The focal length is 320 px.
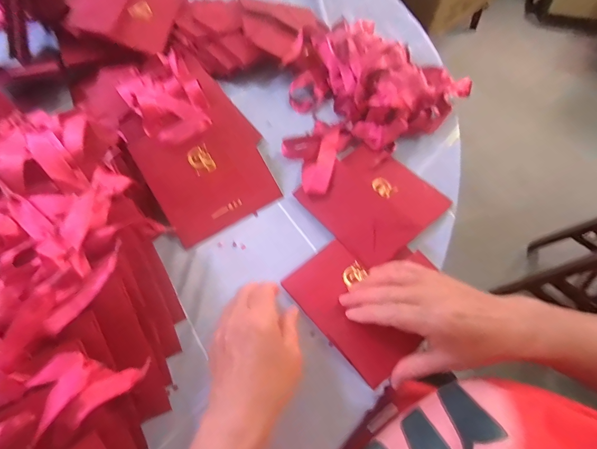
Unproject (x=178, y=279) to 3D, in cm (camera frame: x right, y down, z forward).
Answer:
(-13.8, 6.2, 35.2)

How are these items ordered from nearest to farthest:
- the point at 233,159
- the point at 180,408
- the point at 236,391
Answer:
the point at 236,391, the point at 180,408, the point at 233,159

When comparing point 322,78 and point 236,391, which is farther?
point 322,78

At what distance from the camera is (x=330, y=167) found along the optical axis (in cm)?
40.1

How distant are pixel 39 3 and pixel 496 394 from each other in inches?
31.16

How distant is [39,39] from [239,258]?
64.9 centimetres

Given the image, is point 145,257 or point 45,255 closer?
point 45,255

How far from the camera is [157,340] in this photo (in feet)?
1.00

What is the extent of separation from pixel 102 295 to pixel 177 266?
0.338 feet

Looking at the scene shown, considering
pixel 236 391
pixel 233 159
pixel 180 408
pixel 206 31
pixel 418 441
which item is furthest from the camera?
pixel 206 31

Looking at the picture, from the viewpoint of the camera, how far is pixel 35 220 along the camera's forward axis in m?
0.28

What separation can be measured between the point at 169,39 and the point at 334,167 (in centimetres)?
36.7

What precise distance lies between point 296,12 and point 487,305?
0.51 m

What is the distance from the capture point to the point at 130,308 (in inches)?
11.06

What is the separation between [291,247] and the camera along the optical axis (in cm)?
38.6

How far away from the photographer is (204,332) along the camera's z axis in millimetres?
331

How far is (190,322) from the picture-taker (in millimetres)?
332

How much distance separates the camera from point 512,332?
0.28 metres

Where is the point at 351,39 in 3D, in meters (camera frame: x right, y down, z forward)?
(0.072, -0.263, 0.480)

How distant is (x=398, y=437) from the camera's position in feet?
0.90

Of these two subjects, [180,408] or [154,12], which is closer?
[180,408]

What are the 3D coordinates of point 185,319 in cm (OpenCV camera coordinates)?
(-12.3, 10.2, 33.4)

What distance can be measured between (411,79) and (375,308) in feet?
1.05
